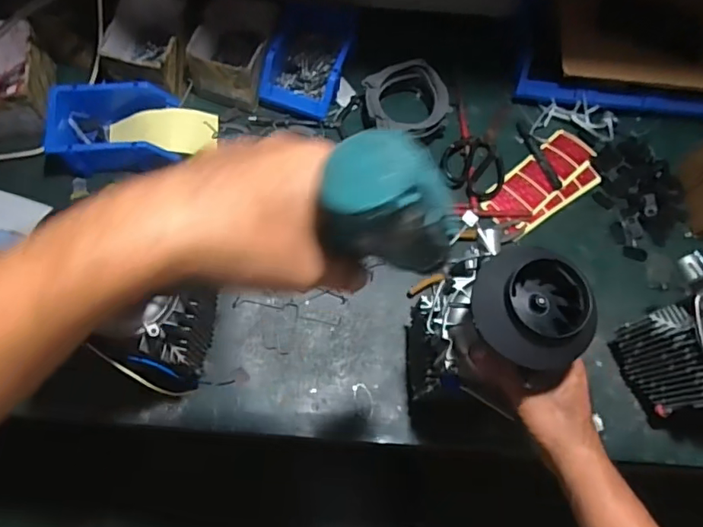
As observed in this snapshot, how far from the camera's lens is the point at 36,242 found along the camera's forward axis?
19.5cm

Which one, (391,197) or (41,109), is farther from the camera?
(41,109)

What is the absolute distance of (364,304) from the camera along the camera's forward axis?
30.02 inches

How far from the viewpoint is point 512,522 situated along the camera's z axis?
130.4 centimetres

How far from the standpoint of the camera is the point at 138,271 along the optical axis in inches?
8.02

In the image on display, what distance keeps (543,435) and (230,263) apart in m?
0.362

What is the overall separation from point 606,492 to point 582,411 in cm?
7.6

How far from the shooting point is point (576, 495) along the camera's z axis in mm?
437

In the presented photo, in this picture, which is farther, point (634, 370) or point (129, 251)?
point (634, 370)

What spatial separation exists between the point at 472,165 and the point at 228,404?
1.725 feet

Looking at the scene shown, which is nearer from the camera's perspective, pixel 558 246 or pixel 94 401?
pixel 558 246

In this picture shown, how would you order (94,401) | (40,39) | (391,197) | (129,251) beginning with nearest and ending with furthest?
(129,251) < (391,197) < (40,39) < (94,401)

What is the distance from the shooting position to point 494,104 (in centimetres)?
90.5

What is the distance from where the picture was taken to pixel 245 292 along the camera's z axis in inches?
29.58

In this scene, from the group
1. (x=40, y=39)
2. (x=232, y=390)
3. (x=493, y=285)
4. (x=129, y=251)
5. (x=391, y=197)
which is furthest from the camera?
(x=40, y=39)

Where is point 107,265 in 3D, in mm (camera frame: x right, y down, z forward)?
(-95, 1, 199)

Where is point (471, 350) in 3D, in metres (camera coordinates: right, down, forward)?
(0.118, 0.086, 0.523)

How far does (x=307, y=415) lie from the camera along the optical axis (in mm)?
702

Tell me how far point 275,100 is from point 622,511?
703 millimetres

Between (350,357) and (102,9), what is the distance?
606 mm

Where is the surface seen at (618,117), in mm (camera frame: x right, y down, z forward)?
(454, -249, 913)

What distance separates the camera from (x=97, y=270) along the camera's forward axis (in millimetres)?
197

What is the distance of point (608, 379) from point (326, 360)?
405 millimetres
